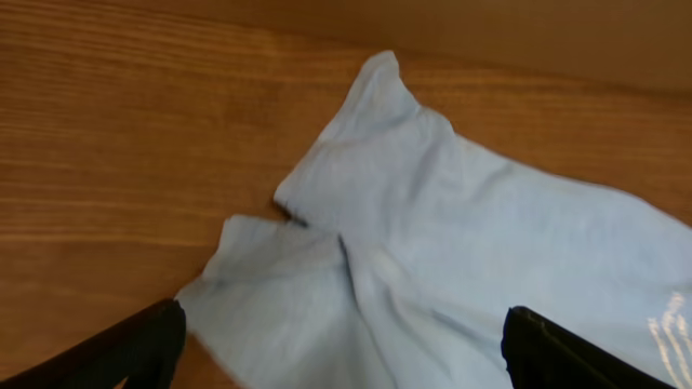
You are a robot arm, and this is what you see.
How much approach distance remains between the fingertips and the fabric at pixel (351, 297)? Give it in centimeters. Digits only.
9.1
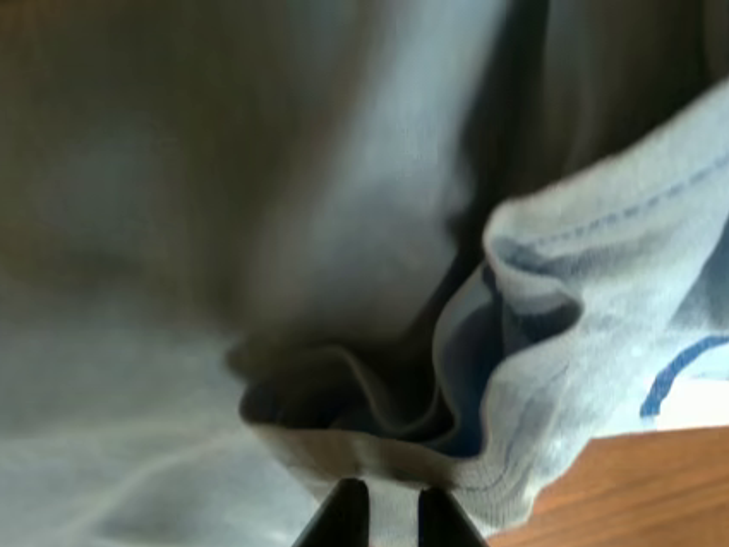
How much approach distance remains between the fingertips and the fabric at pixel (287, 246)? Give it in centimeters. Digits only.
1.9
